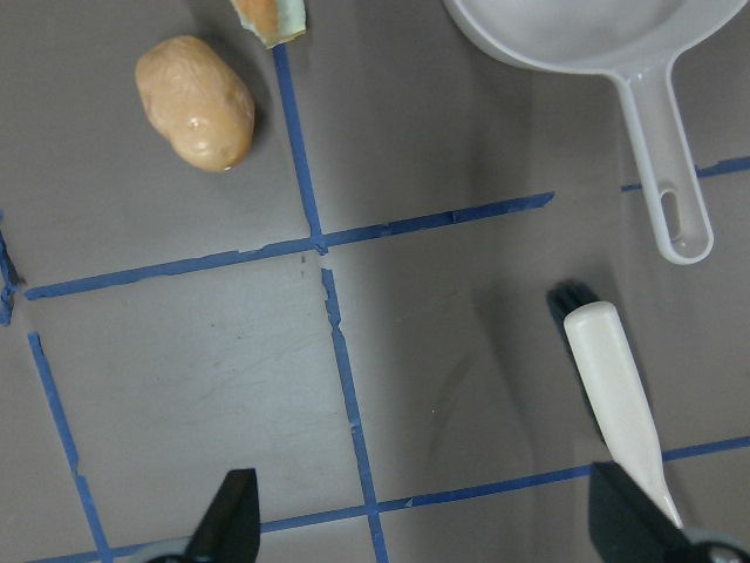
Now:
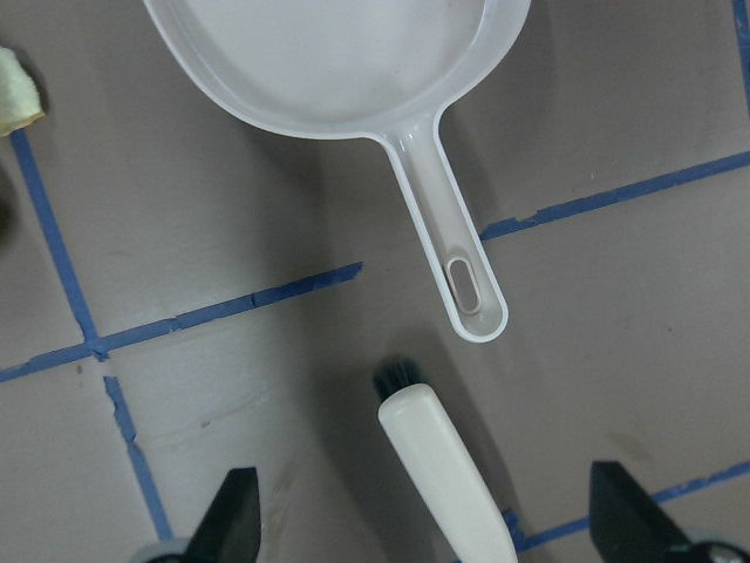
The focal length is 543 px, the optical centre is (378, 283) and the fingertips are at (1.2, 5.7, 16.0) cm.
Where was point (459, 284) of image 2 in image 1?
[667, 212]
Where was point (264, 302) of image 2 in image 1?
[463, 219]
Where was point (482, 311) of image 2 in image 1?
[683, 239]
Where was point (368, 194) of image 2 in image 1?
[570, 130]
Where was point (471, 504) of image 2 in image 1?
[631, 410]
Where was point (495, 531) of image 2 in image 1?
[647, 437]
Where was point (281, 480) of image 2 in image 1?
[454, 374]
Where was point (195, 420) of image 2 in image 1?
[389, 315]
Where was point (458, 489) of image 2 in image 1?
[622, 396]
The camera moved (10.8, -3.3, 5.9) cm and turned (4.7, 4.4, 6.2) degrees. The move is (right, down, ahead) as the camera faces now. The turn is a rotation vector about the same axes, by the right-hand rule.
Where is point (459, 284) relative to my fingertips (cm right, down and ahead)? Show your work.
Match in image 1: (667, 212)
Lens distortion: small
Without the rotation = (667, 212) rotated by (-4.7, -4.4, -6.2) degrees = (607, 231)
Shift in x = 607 - 459 = 148 px
Pixels from centre = 607 - 378 = 229 px
Depth = (focal length * move right - pixels from centre * move ahead) / shift = (543 * 10.8 - 229 * 5.9) / 148 = (5864.4 - 1351.1) / 148 = 4513.3 / 148 = 30.5 cm
Right of the camera = (x - centre x) * depth / focal length = (459 - 378) * 30.5 / 543 = 4.5 cm
Down from the camera = (y - centre y) * depth / focal length = (284 - 283) * 30.5 / 543 = 0.1 cm
Offset = (right, down, depth) - fingertips = (4.5, 0.1, 30.5) - (1.2, 5.7, 16.0) = (3.3, -5.6, 14.5) cm
Would the fingertips close on that exact spot? no
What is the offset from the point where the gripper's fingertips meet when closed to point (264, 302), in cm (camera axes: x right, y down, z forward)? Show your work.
Match in image 1: (463, 219)
Lens distortion: small
Without the rotation = (463, 219) rotated by (-4.7, -4.4, -6.2) degrees = (415, 258)
Shift in x = 415 - 264 = 151 px
Pixels from centre = 415 - 378 = 37 px
Depth = (focal length * move right - pixels from centre * move ahead) / shift = (543 * 10.8 - 37 * 5.9) / 151 = (5864.4 - 218.3) / 151 = 5646.1 / 151 = 37.4 cm
Right of the camera = (x - centre x) * depth / focal length = (264 - 378) * 37.4 / 543 = -7.9 cm
Down from the camera = (y - centre y) * depth / focal length = (302 - 283) * 37.4 / 543 = 1.3 cm
Offset = (right, down, depth) - fingertips = (-7.9, 1.3, 37.4) - (1.2, 5.7, 16.0) = (-9.1, -4.4, 21.4) cm
Would the fingertips close on that exact spot? no
